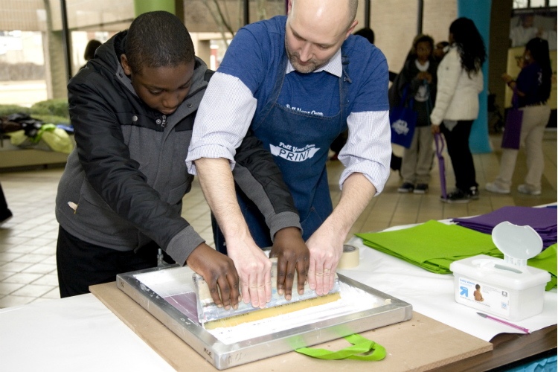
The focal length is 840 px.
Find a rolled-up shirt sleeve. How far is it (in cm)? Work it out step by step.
Location: (221, 120)
Opposite edges: (196, 173), (238, 78)
Size in the image = sqrt((238 - 196)^2 + (173 - 78)^2) = 104 px
True size: about 24.6 cm
Distance = focal length * true size / size in the image = 840 * 24.6 / 104 = 198.7 cm
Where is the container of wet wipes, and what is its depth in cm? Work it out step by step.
Location: (504, 276)
Opposite edges: (473, 307), (540, 237)
Size in the image = sqrt((540 - 473)^2 + (307 - 237)^2) = 97 px
True size: about 22.0 cm
Distance = focal length * true size / size in the image = 840 * 22.0 / 97 = 190.5 cm
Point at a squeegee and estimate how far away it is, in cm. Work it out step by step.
Location: (251, 312)
Opposite edges: (198, 309), (339, 294)
Size in the image = sqrt((339 - 198)^2 + (309 - 294)^2) = 142 px
True size: about 30.5 cm
Distance = focal length * true size / size in the image = 840 * 30.5 / 142 = 180.4 cm
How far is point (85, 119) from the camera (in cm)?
194.4
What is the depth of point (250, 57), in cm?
203.7
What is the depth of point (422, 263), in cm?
219.8
